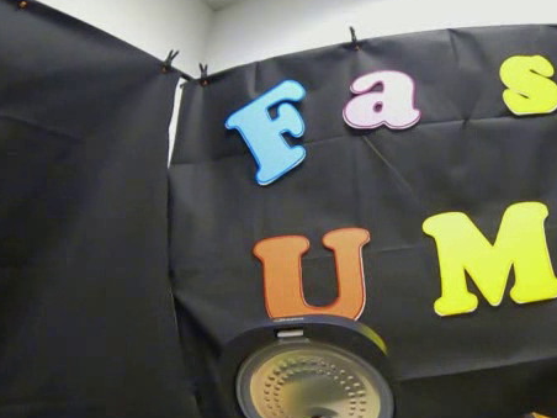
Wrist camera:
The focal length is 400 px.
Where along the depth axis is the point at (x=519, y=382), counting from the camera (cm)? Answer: approx. 68.3 cm
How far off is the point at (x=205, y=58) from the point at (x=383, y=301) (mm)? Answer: approx. 1610 mm
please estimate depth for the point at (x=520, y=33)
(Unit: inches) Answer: approx. 38.2 in
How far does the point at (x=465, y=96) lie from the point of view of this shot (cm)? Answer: approx. 96.2 cm
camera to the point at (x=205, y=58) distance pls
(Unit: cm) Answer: approx. 185.6 cm
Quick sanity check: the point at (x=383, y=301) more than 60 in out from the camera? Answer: no
